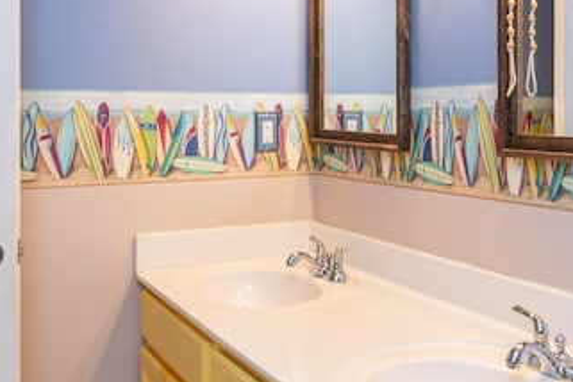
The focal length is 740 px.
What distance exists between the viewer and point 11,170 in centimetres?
184

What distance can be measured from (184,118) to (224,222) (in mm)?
335

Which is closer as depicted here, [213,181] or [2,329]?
[2,329]

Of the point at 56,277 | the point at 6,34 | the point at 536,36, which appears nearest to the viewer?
the point at 536,36

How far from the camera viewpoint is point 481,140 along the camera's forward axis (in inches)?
65.1

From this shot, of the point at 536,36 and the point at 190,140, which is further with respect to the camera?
the point at 190,140

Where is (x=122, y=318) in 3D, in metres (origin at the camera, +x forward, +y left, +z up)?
(2.24, 0.46, -0.36)

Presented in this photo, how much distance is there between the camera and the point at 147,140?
2.21m

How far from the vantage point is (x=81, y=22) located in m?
2.11

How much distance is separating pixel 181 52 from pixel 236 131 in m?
0.29

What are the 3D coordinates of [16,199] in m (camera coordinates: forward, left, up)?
(1.86, 0.62, -0.01)

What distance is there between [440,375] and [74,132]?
4.07 ft

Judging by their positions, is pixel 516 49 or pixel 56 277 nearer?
pixel 516 49

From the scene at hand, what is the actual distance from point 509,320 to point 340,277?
0.60 m

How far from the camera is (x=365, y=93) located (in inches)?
81.5

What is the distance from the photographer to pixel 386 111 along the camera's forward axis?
6.52 feet

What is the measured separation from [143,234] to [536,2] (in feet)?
4.30

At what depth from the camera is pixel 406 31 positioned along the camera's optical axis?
1.87 metres

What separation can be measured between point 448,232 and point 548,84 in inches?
19.5

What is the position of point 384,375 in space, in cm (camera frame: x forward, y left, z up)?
(137, -18, -33)

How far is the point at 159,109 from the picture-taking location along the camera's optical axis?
2.21m

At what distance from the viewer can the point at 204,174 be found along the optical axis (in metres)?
2.28

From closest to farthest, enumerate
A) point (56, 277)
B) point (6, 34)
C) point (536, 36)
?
1. point (536, 36)
2. point (6, 34)
3. point (56, 277)
